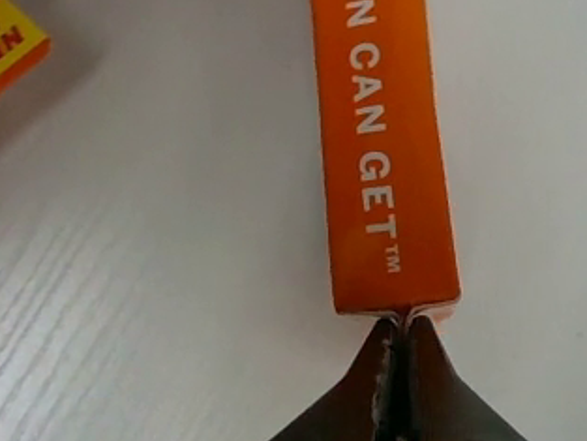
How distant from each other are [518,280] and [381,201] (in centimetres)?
13.1

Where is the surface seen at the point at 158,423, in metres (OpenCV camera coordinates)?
(-0.040, 0.061, 0.229)

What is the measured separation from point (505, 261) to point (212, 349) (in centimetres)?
10.5

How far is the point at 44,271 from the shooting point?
0.754 feet

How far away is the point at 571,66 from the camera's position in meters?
0.270

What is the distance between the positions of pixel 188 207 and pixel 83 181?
0.104 ft

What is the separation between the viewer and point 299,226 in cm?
24.4

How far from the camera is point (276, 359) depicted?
9.33 inches

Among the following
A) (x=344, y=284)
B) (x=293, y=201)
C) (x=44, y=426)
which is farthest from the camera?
(x=293, y=201)

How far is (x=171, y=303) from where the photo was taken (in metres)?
0.234

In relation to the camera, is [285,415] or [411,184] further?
[285,415]

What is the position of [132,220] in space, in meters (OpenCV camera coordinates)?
(-0.049, 0.000, 0.236)

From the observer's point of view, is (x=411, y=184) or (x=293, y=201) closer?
(x=411, y=184)

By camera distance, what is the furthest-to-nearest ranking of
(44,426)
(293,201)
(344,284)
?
1. (293,201)
2. (44,426)
3. (344,284)

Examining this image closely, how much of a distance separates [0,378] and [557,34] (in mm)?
222

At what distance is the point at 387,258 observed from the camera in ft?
0.463

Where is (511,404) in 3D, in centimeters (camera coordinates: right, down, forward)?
(7.6, 6.4, 24.8)

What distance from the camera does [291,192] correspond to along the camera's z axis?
0.245 meters

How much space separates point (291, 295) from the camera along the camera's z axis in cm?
24.1

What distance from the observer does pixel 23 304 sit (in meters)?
0.227

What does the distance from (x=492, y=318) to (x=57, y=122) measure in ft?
0.507

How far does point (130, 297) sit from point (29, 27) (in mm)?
81
